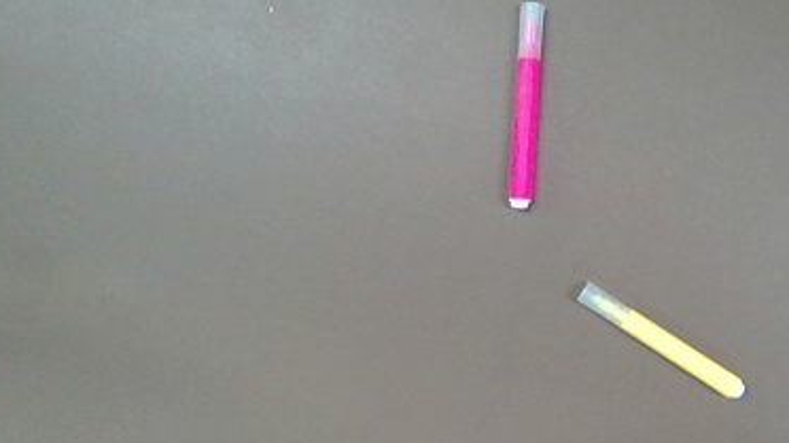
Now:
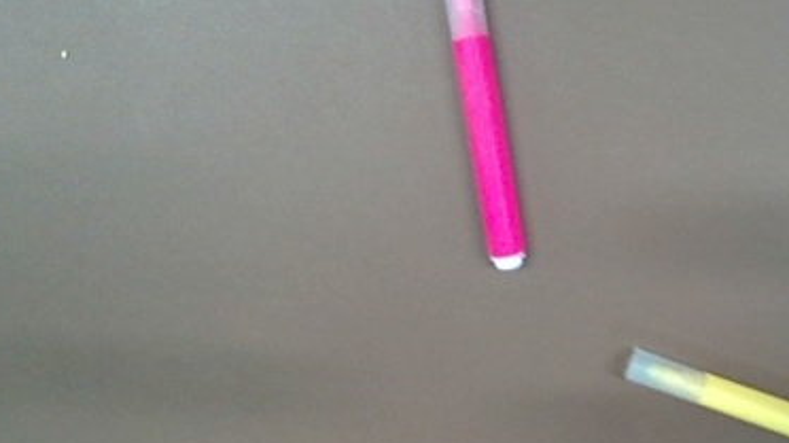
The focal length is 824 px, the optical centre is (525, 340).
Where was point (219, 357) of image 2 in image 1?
[309, 227]
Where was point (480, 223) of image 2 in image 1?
[506, 174]
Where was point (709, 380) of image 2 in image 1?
[631, 313]
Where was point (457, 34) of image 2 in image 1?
[520, 55]
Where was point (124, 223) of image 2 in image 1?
[273, 123]
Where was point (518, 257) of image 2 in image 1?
[526, 201]
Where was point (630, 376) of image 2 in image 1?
[580, 299]
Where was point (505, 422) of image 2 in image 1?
[490, 315]
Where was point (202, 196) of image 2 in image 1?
[331, 117]
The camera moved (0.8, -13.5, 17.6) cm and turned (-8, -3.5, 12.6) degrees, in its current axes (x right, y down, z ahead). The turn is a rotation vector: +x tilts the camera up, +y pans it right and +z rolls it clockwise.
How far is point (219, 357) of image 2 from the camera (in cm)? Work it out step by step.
Match in image 1: (309, 227)
Lens distortion: small
Corrected for the turn = (309, 227) rotated by (8, 3.5, -12.6) degrees = (325, 156)
Shift in y = 156 - 357 = -201 px
Pixels from centre = 156 - 340 = -184 px
Depth = (focal length * move down - pixels from centre * move ahead) / shift = (824 * (-13.5) - (-184) * 17.6) / (-201) = (-11124 - (-3238.4)) / (-201) = -7885.6 / (-201) = 39.2 cm
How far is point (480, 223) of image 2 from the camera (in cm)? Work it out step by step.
Match in image 1: (506, 174)
Lens distortion: small
Corrected for the turn = (506, 174) rotated by (8, 3.5, -12.6) degrees = (506, 54)
Shift in y = 54 - 223 = -169 px
Pixels from centre = 54 - 340 = -286 px
Depth = (focal length * move down - pixels from centre * move ahead) / shift = (824 * (-13.5) - (-286) * 17.6) / (-169) = (-11124 - (-5033.6)) / (-169) = -6090.4 / (-169) = 36.0 cm
